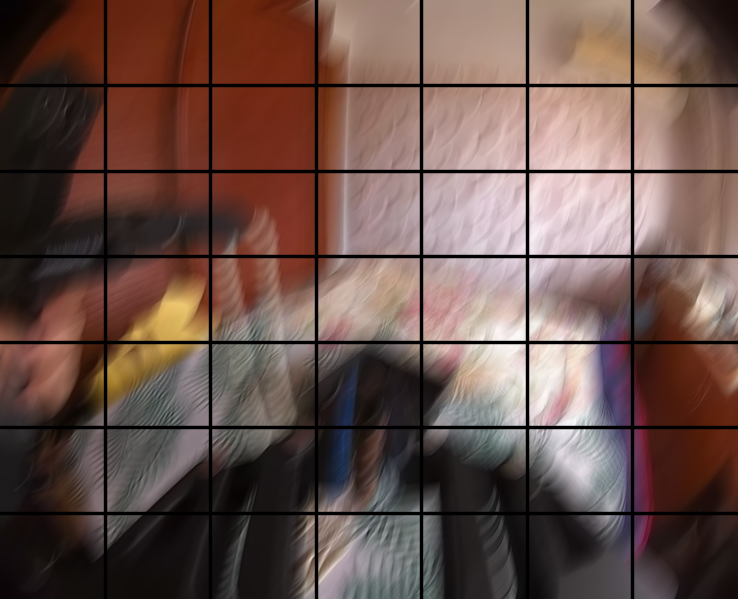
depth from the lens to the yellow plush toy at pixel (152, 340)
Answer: 0.569 meters
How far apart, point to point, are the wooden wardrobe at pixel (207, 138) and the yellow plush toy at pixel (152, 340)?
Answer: 0.679 meters
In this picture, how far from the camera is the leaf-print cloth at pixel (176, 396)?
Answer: 0.338 meters
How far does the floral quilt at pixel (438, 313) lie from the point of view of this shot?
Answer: 1.150 meters
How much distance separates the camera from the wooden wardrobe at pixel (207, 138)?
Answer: 0.719 meters
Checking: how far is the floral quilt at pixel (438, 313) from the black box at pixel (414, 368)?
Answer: 0.832 meters
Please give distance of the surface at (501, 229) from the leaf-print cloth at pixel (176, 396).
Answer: 2.004 meters
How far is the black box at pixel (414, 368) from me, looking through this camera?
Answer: 0.354 meters
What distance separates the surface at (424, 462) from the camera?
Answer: 0.072 meters
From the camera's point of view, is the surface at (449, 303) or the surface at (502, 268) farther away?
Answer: The surface at (502, 268)
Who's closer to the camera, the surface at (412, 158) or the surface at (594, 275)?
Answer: The surface at (594, 275)
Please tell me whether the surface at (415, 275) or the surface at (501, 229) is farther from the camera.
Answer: The surface at (501, 229)
